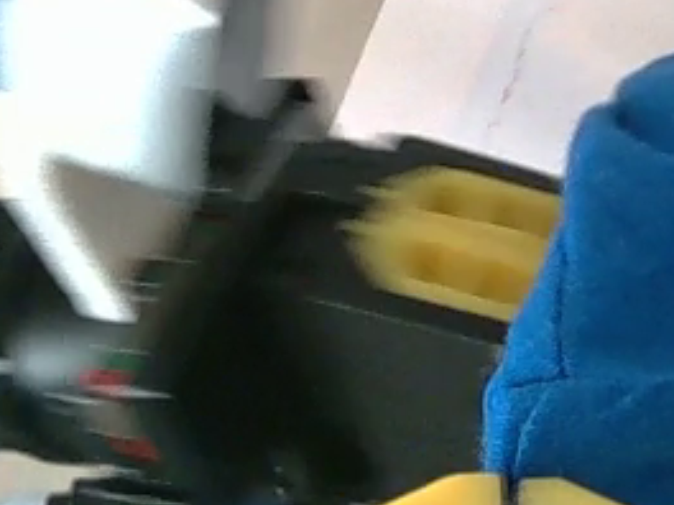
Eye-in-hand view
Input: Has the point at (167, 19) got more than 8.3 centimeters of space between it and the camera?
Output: yes
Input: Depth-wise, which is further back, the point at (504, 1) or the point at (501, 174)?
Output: the point at (504, 1)
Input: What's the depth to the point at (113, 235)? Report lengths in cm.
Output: approximately 18.8 centimeters
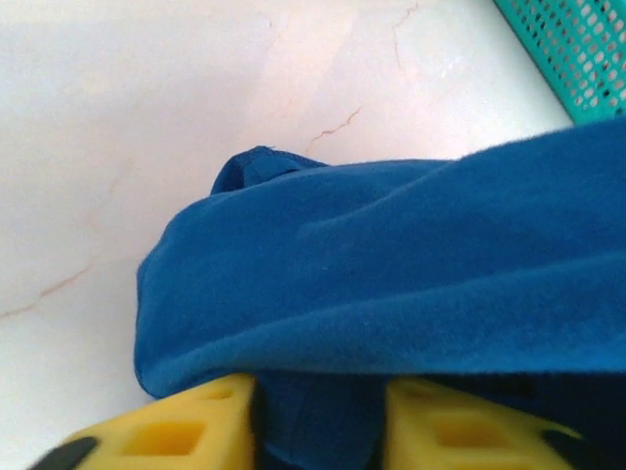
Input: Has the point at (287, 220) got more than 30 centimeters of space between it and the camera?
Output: no
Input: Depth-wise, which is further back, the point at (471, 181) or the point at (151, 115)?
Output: the point at (151, 115)
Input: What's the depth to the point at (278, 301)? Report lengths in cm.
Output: approximately 9.5 centimeters
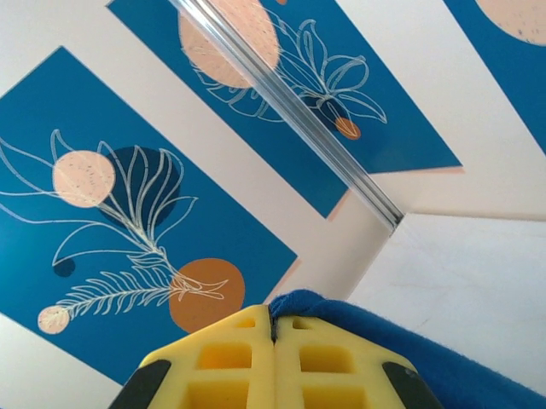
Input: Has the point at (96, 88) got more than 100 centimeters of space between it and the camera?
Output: no
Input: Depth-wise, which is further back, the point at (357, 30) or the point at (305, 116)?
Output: the point at (305, 116)
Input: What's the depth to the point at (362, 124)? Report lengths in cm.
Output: approximately 64.5 centimeters
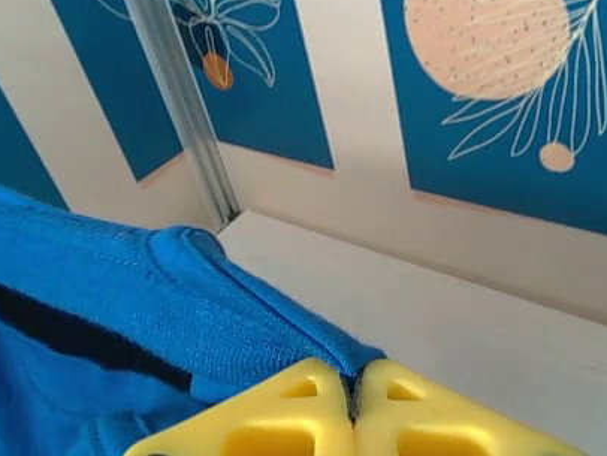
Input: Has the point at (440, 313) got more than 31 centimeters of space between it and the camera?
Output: yes
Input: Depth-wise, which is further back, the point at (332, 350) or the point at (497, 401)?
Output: the point at (497, 401)
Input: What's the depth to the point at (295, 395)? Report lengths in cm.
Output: approximately 8.1 centimeters
